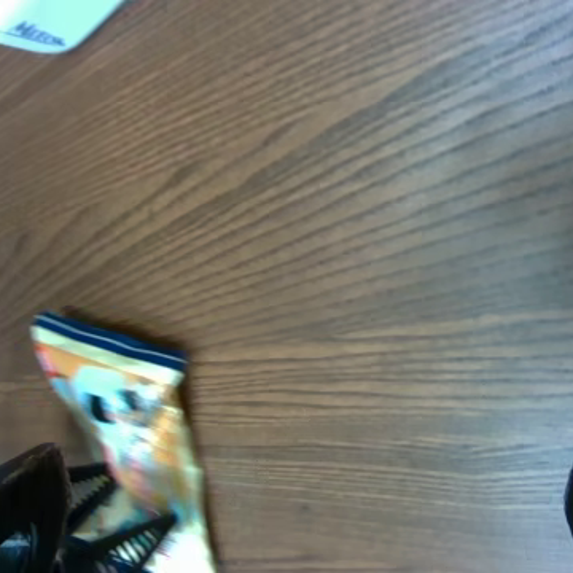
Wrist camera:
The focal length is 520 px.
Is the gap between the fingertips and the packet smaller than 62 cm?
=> yes
